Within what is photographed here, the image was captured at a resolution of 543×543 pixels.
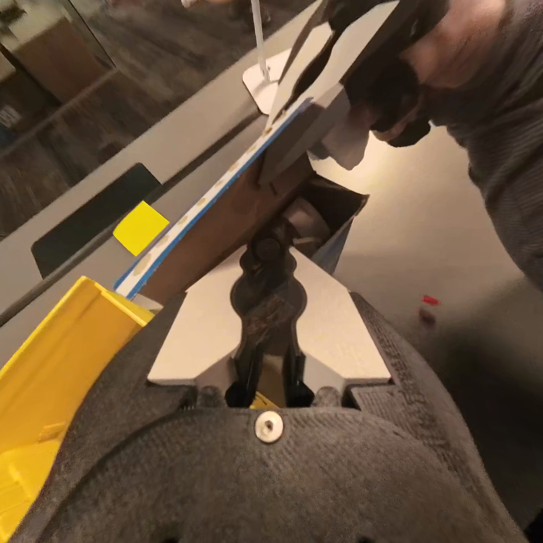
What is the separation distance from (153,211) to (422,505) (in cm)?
44.6

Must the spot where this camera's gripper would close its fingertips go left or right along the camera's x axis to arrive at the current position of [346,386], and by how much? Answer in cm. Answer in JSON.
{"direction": "right", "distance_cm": 2.1}

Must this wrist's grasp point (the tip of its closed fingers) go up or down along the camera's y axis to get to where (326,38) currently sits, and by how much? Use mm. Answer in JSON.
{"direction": "up", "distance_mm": 120}

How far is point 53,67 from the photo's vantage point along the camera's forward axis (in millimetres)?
1778

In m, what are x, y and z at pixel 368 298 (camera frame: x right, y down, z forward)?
(0.120, 0.033, 0.280)

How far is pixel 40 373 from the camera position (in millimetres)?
245

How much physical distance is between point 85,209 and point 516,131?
58.8cm

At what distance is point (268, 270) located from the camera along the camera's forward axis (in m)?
0.143

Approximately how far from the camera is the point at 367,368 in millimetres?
67

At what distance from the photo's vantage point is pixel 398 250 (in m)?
0.294

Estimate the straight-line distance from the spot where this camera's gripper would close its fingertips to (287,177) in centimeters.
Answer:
4.9

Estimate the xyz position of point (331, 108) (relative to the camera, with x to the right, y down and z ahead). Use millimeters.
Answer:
(31, -85, 119)

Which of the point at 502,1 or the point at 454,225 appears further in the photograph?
the point at 454,225

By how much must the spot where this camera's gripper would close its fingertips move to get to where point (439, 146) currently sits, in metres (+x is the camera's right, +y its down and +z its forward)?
(0.248, -0.169, 0.184)

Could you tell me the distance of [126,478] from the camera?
0.140ft

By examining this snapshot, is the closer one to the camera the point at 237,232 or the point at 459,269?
the point at 237,232

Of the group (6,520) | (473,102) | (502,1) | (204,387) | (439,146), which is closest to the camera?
(204,387)

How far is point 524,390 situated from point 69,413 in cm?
51.7

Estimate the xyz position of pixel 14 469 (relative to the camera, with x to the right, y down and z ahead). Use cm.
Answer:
(-26.7, 20.5, 23.7)

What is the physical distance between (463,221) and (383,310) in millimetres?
158

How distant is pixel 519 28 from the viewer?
4.92 inches

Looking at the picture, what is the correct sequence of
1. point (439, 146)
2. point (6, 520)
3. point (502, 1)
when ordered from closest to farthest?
point (502, 1) → point (6, 520) → point (439, 146)

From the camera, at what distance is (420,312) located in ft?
0.865

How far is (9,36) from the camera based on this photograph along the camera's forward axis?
170.1 centimetres

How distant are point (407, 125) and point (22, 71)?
9.598 ft

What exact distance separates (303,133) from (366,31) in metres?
0.052
